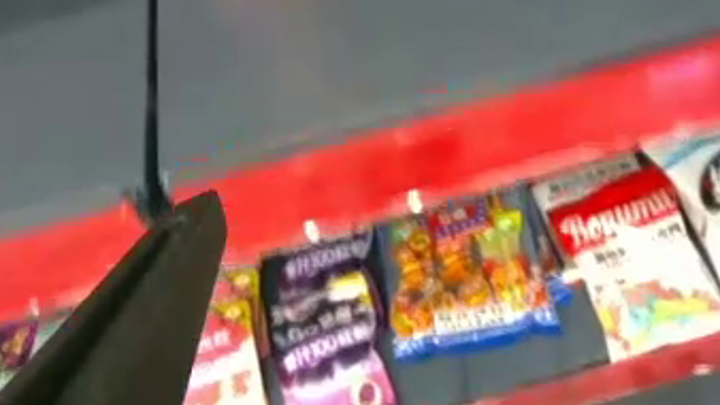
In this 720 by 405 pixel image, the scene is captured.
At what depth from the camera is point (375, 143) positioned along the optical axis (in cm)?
30.9

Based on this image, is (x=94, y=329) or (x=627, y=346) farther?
(x=627, y=346)

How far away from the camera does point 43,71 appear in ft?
1.288

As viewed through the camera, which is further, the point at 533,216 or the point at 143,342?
the point at 533,216

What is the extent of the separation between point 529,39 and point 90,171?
209mm

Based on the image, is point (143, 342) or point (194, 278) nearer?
point (143, 342)

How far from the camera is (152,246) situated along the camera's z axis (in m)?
0.108

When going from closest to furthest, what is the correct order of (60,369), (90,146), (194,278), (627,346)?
(60,369), (194,278), (90,146), (627,346)

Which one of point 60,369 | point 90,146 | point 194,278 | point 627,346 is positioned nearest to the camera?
point 60,369

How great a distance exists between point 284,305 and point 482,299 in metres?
0.211

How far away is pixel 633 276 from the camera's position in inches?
24.96

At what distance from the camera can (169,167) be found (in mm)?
323

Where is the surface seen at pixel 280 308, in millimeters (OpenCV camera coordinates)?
(-81, 111, 735)

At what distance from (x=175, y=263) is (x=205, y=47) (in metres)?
0.279

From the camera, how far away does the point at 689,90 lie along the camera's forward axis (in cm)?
29.8

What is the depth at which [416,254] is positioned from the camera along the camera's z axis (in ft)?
2.281

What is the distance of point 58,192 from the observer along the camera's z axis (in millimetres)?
335

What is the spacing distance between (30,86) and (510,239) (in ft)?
1.450

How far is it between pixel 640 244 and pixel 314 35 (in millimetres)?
422

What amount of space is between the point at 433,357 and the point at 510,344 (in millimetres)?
75

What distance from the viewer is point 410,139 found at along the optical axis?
0.308 m

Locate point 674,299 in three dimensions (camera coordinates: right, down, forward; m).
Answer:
(0.295, 0.091, 0.623)

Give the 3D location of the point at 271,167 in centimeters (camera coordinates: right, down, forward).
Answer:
(-3.8, -1.5, 31.5)
